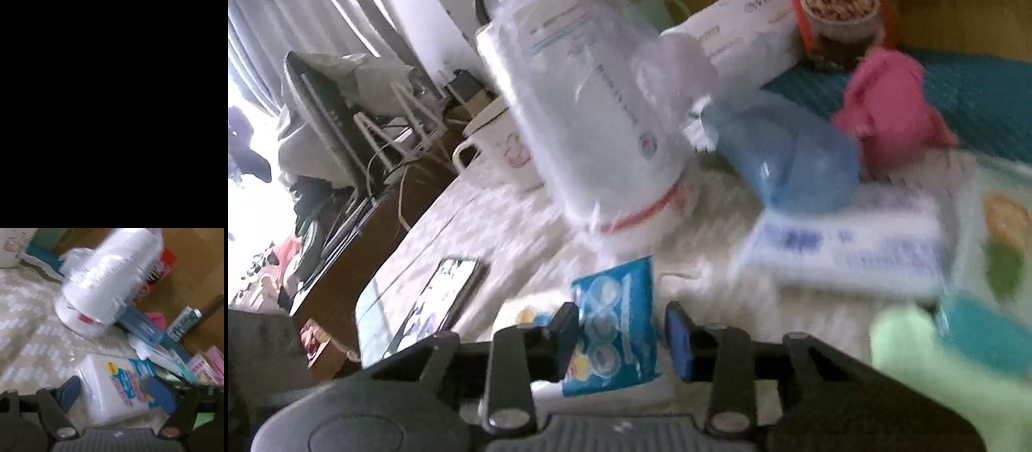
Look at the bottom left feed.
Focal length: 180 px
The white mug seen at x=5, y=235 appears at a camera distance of 17.1 cm.
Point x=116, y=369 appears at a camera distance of 16.6 cm.
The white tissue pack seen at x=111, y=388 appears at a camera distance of 14.6 cm.
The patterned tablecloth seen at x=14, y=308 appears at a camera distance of 16.7 cm.
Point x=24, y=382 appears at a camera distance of 12.7 cm.
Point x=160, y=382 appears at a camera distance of 13.0 cm.
